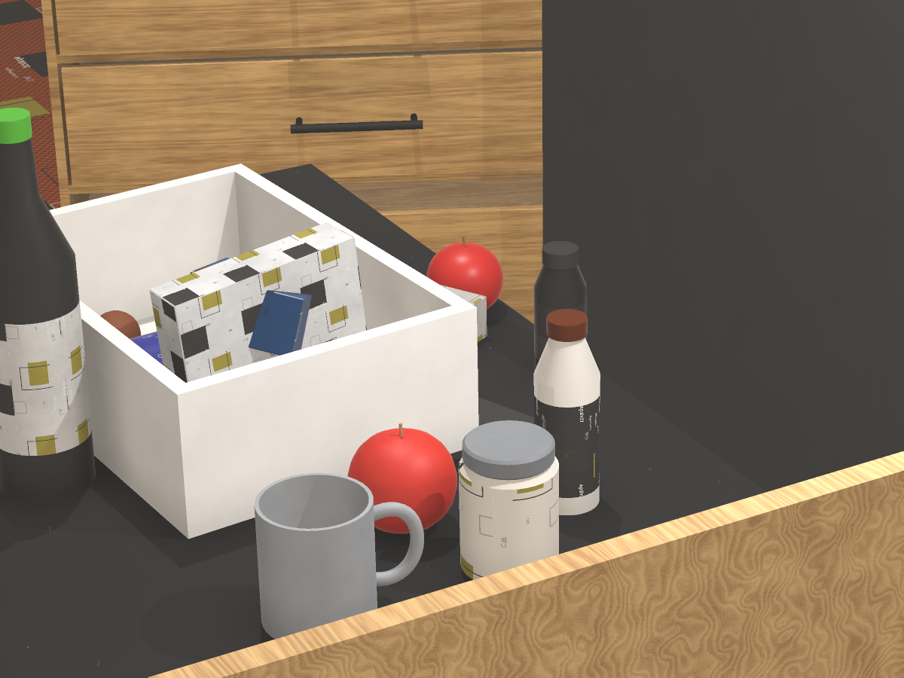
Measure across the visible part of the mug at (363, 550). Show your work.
Physical size ≈ 11.9 cm
Endpoints: (258, 558), (422, 547)
Size in pixels = √((422 − 258)² + (558 − 547)²) = 164 px
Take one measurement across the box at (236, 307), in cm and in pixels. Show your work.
Physical size ≈ 16.8 cm
Endpoints: (157, 331), (359, 272)
Size in pixels = √((359 − 157)² + (331 − 272)²) = 210 px
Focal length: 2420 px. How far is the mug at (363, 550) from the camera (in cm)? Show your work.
Distance = focal length × physical size / size in pixels = 2420 × 11.9 / 164 = 175.6 cm
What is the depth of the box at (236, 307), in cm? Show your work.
Distance = focal length × physical size / size in pixels = 2420 × 16.8 / 210 = 193.6 cm
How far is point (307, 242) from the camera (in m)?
1.895
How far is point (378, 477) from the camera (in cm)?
176.0
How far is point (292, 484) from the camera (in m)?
1.691
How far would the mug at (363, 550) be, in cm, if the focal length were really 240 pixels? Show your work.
Distance = focal length × physical size / size in pixels = 240 × 11.9 / 164 = 17.4 cm
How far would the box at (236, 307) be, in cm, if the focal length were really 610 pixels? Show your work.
Distance = focal length × physical size / size in pixels = 610 × 16.8 / 210 = 48.8 cm
